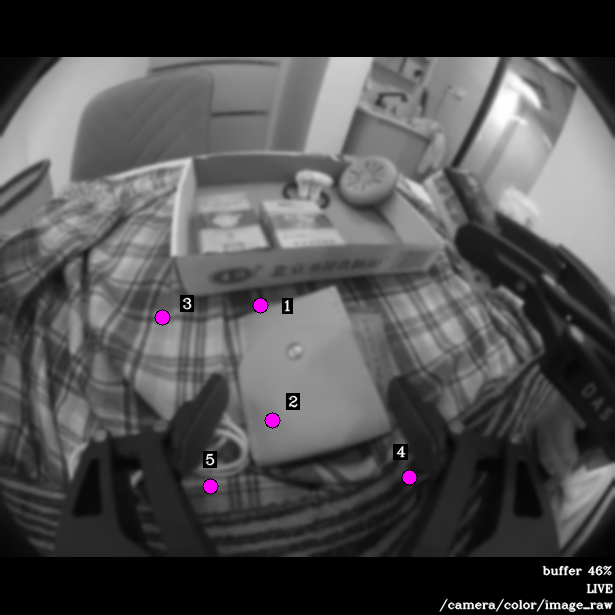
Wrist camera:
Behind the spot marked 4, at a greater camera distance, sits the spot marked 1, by 7.8 cm.
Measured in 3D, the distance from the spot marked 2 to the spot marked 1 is 8.5 cm.
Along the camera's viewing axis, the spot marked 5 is 9.0 cm out.
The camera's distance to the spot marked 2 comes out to 10.7 cm.
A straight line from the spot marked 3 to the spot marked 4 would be 17.8 cm long.
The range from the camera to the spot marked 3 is 14.2 cm.
